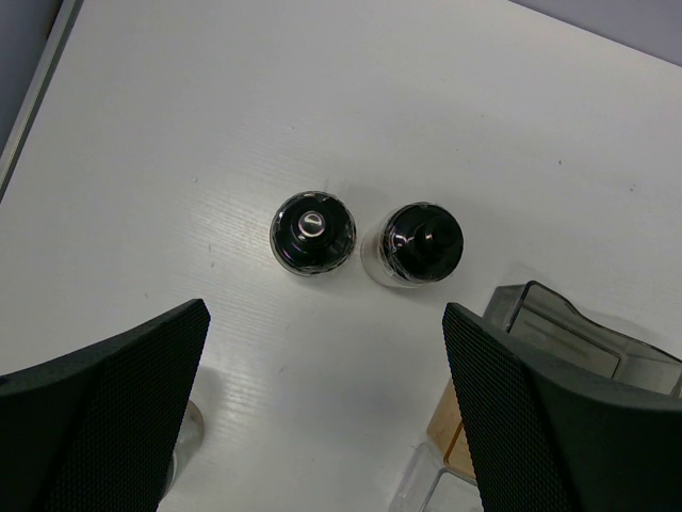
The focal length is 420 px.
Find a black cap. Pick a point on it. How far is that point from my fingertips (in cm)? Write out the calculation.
Where the fingertips would meet: at (322, 308), depth: about 14.9 cm
Black cap: at (313, 226), depth: about 26.5 cm
Forward = object depth - fingertip depth = 26.5 - 14.9 = 11.6 cm
Right of the fingertips: about -1.0 cm
Down from the fingertips: about -3.8 cm
Distance = sqrt(forward^2 + right^2 + down^2) = sqrt(11.6^2 + (-1.0)^2 + (-3.8)^2) = 12.2 cm
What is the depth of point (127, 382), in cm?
9.7
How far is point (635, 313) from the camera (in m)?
0.407
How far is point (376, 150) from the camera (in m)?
0.396
